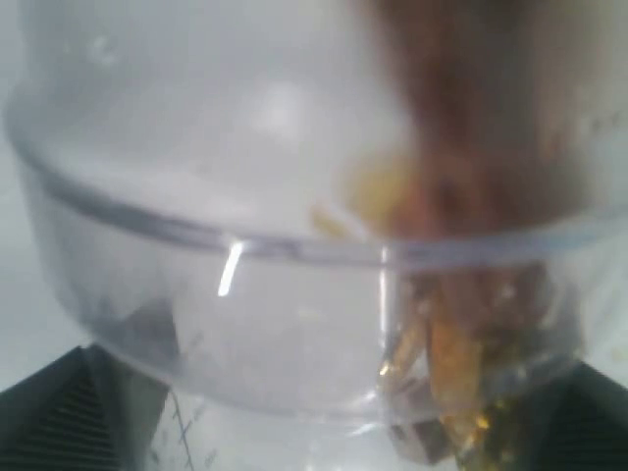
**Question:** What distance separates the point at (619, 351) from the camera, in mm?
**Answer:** 266 mm

